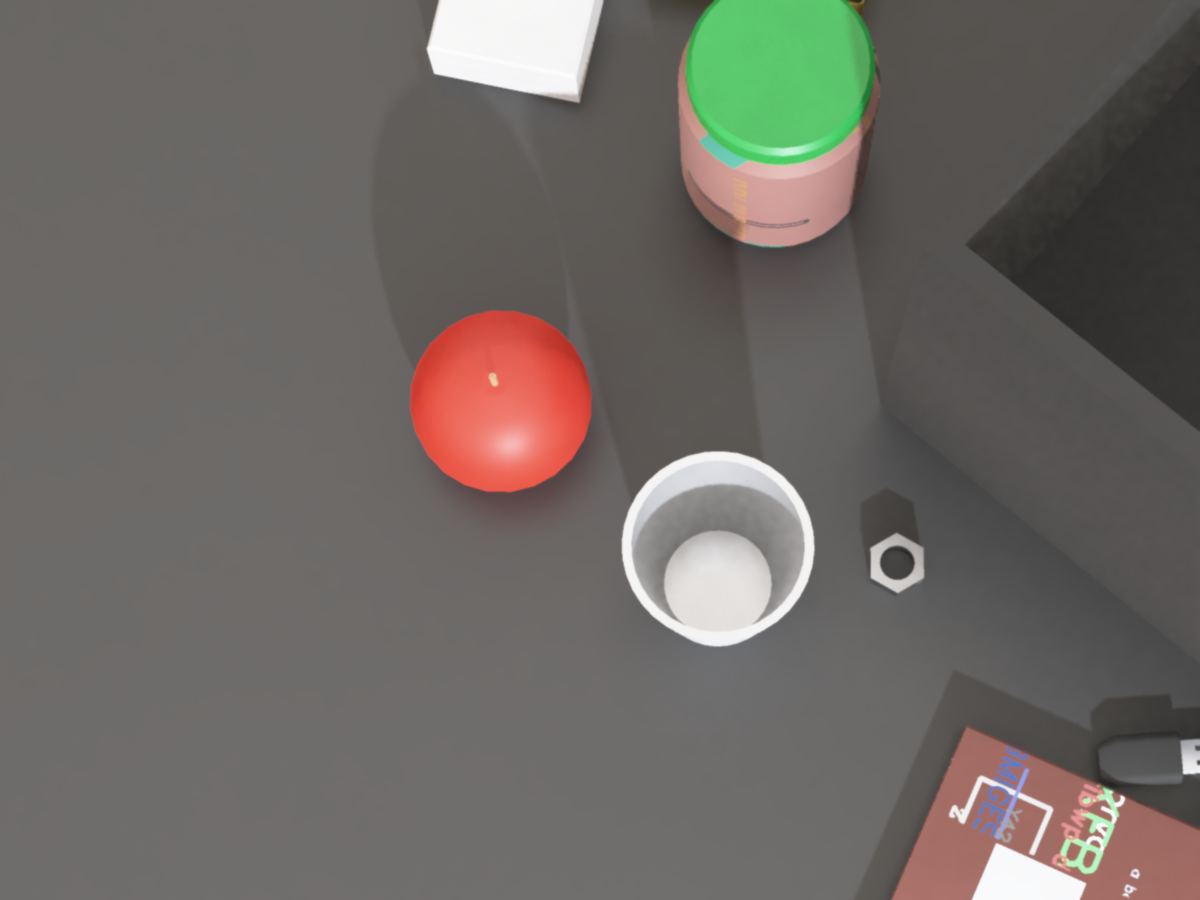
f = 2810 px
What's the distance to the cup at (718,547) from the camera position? 104 centimeters
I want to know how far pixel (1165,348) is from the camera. 105 centimeters
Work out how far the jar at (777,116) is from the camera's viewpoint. 96 centimeters
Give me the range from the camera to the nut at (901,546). 103 centimeters
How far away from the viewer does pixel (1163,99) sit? 105 centimeters
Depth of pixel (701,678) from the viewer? 104 centimeters
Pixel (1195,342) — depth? 105 centimeters
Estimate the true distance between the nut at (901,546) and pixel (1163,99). 19 centimeters
